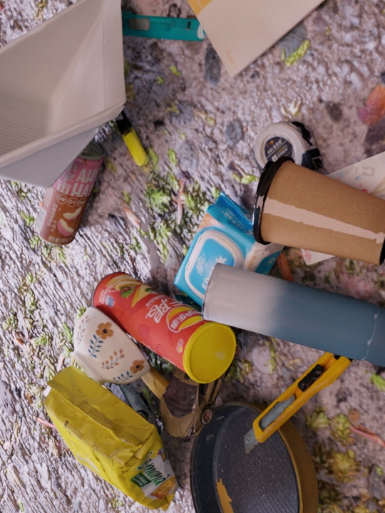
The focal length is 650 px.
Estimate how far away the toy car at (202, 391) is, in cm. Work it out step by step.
Edges: (225, 325), (170, 435)
Physical size across the view ≈ 15.0 cm
Apparent size = √((225 − 170)² + (435 − 325)²) = 123 px
Distance from the camera = focal length × physical size / apparent size = 650 × 15.0 / 123 = 79.3 cm
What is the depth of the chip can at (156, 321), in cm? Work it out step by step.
Edges: (94, 293), (231, 363)
Physical size across the view ≈ 18.8 cm
Apparent size = √((231 − 94)² + (363 − 293)²) = 154 px
Distance from the camera = focal length × physical size / apparent size = 650 × 18.8 / 154 = 79.4 cm
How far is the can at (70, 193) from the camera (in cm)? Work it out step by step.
Edges: (92, 141), (54, 244)
Physical size across the view ≈ 14.9 cm
Apparent size = √((92 − 54)² + (244 − 141)²) = 110 px
Distance from the camera = focal length × physical size / apparent size = 650 × 14.9 / 110 = 88.0 cm
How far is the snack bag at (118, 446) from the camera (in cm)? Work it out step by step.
Edges: (48, 391), (176, 490)
Physical size across the view ≈ 21.4 cm
Apparent size = √((176 − 48)² + (490 − 391)²) = 162 px
Distance from the camera = focal length × physical size / apparent size = 650 × 21.4 / 162 = 85.9 cm
